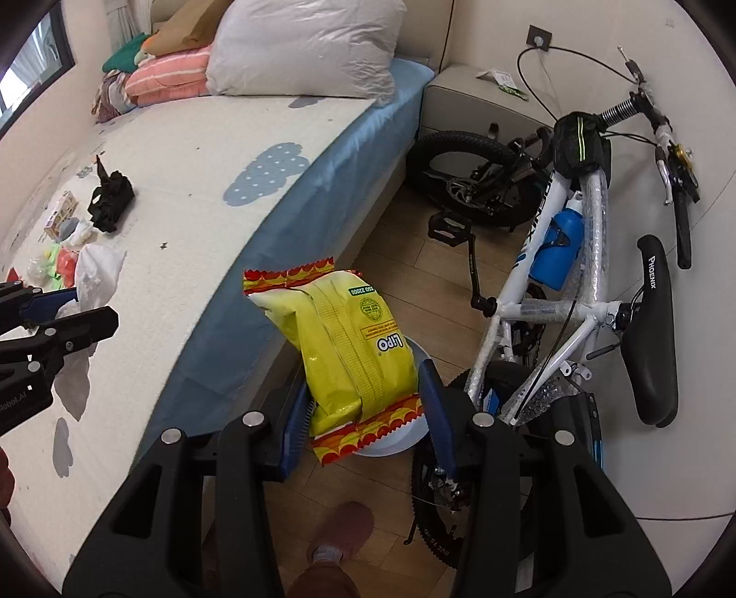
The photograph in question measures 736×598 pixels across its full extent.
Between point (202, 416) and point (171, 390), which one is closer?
point (171, 390)

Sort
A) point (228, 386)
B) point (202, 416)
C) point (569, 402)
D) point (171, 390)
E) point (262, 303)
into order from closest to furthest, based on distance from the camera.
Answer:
point (262, 303) < point (171, 390) < point (569, 402) < point (202, 416) < point (228, 386)

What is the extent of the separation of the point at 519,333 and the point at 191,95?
3.695ft

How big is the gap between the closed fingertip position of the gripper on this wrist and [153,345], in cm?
27.0

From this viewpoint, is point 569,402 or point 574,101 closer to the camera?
point 569,402

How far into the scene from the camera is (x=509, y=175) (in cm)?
56.8

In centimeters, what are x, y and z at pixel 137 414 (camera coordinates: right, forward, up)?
(-24.7, 21.0, -12.7)

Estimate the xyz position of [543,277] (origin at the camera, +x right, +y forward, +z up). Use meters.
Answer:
(0.305, 0.422, 0.032)

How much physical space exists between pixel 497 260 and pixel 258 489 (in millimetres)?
969

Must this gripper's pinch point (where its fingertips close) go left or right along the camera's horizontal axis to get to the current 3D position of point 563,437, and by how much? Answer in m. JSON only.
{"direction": "right", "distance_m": 0.055}

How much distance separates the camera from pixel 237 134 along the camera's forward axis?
1.443 ft

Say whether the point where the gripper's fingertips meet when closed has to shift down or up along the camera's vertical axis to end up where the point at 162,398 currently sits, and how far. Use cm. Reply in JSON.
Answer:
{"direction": "down", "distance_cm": 7.2}

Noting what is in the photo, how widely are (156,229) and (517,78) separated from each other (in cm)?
117.2

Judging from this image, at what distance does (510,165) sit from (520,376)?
1.581ft

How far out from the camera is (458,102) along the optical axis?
0.619 metres

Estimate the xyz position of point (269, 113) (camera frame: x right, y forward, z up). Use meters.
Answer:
(-0.203, 0.477, 0.381)

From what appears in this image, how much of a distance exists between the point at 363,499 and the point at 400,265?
67.9 centimetres

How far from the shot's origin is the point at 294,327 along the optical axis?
0.102 metres

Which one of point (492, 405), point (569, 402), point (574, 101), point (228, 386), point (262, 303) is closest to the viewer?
point (262, 303)

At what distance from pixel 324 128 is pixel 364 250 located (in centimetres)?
49.5

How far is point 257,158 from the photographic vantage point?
39.2 cm

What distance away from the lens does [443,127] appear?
2.337 feet

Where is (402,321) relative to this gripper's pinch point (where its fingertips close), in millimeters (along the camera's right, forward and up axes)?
(98, 661, -34)

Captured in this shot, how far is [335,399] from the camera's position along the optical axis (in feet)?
0.305

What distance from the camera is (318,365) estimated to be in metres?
0.095

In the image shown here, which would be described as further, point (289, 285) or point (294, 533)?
point (294, 533)

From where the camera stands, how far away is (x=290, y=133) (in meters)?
0.424
